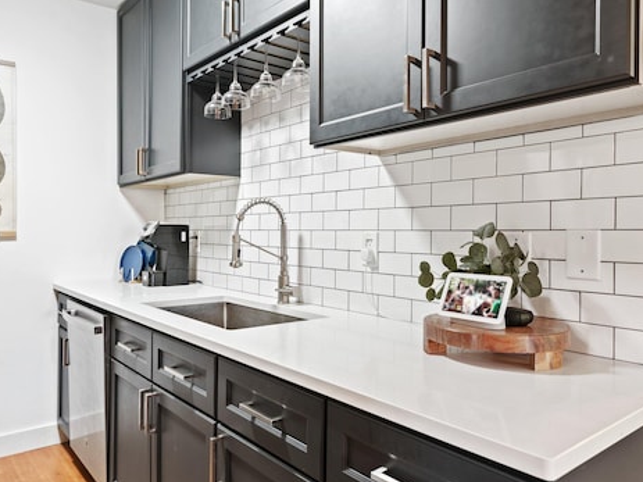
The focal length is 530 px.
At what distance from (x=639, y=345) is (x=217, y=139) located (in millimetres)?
1882

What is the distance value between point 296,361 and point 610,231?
30.6 inches

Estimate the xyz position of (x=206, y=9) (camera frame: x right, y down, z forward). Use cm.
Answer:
(-48, -96, 217)

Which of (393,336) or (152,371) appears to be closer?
(393,336)

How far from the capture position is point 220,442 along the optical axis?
1391 mm

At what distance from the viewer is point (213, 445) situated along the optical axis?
4.60 feet

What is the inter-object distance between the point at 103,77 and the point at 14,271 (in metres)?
1.23

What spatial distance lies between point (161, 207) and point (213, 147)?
983 mm

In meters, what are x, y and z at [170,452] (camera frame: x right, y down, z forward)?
(-0.49, 0.68, 1.66)

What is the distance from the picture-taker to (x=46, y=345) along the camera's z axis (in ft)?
9.36

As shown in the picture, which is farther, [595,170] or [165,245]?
[165,245]

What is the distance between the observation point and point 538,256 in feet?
4.56

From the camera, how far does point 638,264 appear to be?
3.99 ft

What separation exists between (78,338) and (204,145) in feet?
3.57

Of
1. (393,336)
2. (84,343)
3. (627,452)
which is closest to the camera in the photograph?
(627,452)

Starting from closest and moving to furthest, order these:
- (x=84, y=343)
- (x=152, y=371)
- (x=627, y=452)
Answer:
(x=627, y=452) → (x=152, y=371) → (x=84, y=343)

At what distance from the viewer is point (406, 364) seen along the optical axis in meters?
1.19

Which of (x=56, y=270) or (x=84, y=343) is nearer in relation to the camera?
(x=84, y=343)

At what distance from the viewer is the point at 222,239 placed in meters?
2.67

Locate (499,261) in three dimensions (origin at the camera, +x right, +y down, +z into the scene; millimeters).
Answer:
(422, 50, 1294)

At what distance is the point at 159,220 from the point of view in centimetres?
328

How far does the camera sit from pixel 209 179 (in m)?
2.71

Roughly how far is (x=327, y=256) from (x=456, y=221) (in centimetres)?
60
